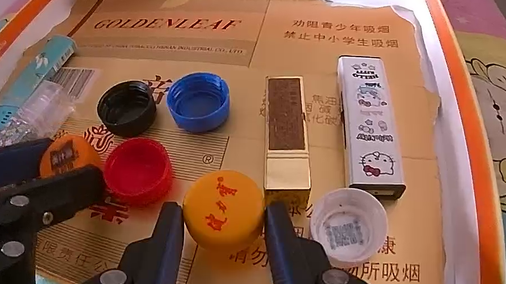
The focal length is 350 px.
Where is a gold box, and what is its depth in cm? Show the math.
Position in the image: (287, 170)
Edges: (266, 144), (307, 144)
Span in pixels = 307 − 266 = 41 px
True span ≈ 1.7 cm
Depth = focal length × true span ÷ span in pixels = 350 × 1.7 ÷ 41 = 14.5 cm
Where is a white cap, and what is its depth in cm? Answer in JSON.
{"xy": [347, 218], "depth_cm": 12.7}
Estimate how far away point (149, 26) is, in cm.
24.1
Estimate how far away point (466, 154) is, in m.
0.127
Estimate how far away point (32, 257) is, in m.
0.088
